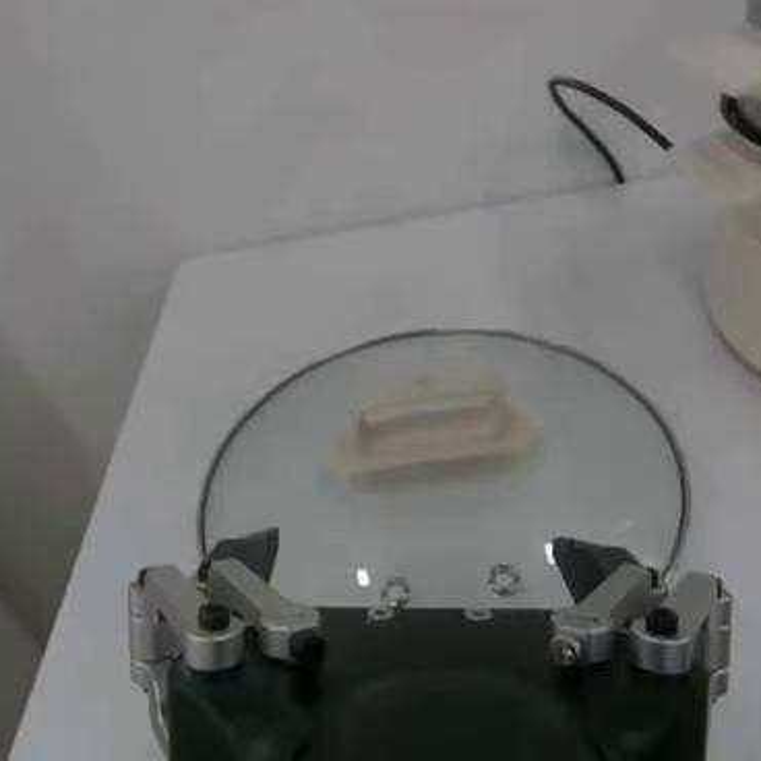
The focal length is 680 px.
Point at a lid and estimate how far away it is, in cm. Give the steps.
Position in the image: (449, 447)
Edge pixels: (211, 469), (683, 469)
Apparent span = 683 - 211 = 472 px
Real span ≈ 28.5 cm
Distance from the camera = focal length * real span / apparent span = 680 * 28.5 / 472 = 41.1 cm
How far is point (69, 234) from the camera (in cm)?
65.9
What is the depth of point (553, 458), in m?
0.402
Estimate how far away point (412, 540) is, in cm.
37.2
